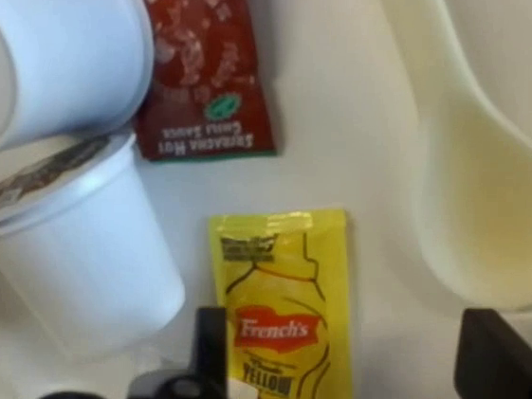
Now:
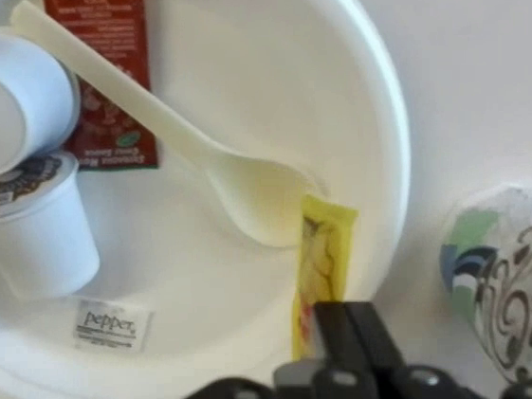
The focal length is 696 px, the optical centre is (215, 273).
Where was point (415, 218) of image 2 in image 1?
out of view
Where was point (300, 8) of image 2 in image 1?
out of view
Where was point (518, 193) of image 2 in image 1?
out of view
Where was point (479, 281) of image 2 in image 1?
out of view
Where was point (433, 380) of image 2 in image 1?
on the gripper
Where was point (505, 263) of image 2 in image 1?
out of view
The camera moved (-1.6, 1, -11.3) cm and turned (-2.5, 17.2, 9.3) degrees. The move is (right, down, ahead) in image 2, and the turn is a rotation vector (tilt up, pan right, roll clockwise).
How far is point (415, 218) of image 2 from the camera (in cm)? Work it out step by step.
Match in image 1: out of view, so can't triangulate
Estimated depth ≈ 31.6 cm
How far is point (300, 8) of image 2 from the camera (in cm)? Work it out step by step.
Match in image 1: out of view, so can't triangulate
Estimated depth ≈ 26.2 cm
